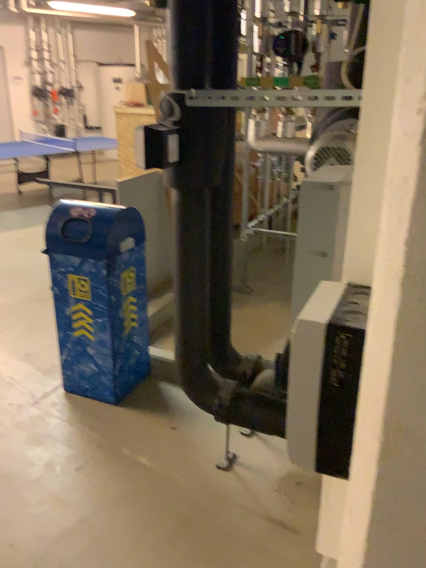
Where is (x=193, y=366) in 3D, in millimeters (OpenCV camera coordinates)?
(-86, 369, 2302)

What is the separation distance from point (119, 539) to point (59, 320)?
3.96ft

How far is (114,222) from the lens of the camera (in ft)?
8.37

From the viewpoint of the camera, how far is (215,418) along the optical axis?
7.36 ft

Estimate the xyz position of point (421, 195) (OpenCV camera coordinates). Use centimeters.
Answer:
(21, -9, 52)

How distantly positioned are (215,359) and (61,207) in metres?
1.12

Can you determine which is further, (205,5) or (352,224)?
(205,5)

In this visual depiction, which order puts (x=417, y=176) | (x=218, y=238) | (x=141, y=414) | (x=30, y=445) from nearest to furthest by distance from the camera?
(x=417, y=176)
(x=218, y=238)
(x=30, y=445)
(x=141, y=414)

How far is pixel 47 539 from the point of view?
2.01 metres

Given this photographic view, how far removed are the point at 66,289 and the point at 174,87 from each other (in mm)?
1327

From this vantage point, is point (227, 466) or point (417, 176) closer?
point (417, 176)

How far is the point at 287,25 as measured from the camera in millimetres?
3495

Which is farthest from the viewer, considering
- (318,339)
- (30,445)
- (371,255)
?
(30,445)

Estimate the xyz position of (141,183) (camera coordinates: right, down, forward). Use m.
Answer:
(-0.59, -0.83, 4.18)

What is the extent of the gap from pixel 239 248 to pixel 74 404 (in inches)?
89.1

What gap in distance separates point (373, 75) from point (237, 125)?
3.05 m

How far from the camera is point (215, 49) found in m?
2.03

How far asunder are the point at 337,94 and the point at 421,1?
1.19 m

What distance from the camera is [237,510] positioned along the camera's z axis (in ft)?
7.04

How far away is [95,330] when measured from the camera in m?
2.70

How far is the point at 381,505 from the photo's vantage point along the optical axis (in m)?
0.65

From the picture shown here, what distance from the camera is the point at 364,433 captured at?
641mm

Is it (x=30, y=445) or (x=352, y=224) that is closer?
(x=352, y=224)
